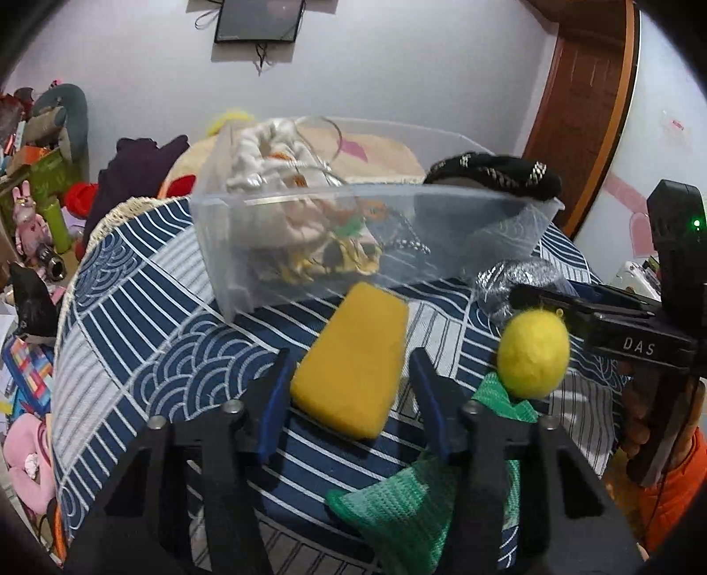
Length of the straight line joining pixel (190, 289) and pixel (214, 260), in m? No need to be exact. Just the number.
0.06
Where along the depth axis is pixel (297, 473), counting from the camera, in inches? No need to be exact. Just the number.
4
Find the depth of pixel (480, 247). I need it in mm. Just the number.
169
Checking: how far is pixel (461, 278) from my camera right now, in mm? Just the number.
190
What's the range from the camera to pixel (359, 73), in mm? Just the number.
1152
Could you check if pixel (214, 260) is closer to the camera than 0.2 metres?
Yes
